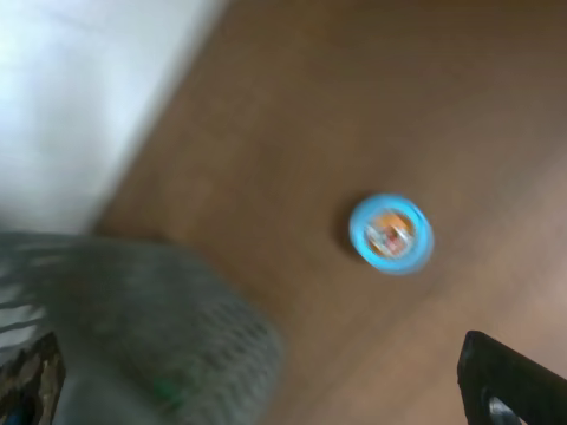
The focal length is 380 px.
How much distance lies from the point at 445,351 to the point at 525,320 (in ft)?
0.261

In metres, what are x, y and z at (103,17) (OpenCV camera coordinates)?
(-0.187, -0.202, 0.384)

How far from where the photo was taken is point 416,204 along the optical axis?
40.9 cm

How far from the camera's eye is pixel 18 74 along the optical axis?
34.9 cm

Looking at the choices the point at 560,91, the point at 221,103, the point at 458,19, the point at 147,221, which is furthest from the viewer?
the point at 147,221

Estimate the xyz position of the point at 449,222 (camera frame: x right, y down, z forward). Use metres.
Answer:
(0.169, 0.010, 0.399)

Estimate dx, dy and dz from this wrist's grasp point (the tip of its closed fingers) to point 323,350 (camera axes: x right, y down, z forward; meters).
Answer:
(0.050, 0.124, 0.350)

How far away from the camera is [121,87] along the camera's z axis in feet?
1.511

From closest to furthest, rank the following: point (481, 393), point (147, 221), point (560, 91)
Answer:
point (481, 393) → point (560, 91) → point (147, 221)

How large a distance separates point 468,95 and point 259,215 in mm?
259

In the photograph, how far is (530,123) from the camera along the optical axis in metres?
0.375

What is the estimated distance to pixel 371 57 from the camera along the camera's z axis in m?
0.422

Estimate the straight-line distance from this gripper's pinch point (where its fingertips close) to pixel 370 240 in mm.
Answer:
313

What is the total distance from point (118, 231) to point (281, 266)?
0.825ft

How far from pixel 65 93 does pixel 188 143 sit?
0.503 ft

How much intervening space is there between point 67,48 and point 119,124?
133 mm

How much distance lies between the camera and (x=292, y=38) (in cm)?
45.2

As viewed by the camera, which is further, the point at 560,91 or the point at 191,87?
the point at 191,87

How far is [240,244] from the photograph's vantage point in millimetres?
477

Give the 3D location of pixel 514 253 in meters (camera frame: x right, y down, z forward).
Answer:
(0.223, 0.040, 0.381)

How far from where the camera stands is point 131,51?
0.439 meters

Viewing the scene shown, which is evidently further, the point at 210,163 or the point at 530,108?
the point at 210,163

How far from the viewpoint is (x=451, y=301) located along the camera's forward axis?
1.313ft

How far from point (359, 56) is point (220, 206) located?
0.240m

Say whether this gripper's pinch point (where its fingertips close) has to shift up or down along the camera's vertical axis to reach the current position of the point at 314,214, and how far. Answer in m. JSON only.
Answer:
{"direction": "up", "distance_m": 0.032}

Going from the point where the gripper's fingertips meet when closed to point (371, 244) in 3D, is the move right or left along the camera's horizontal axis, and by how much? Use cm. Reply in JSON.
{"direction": "right", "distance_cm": 9.4}

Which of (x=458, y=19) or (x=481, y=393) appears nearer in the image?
(x=481, y=393)
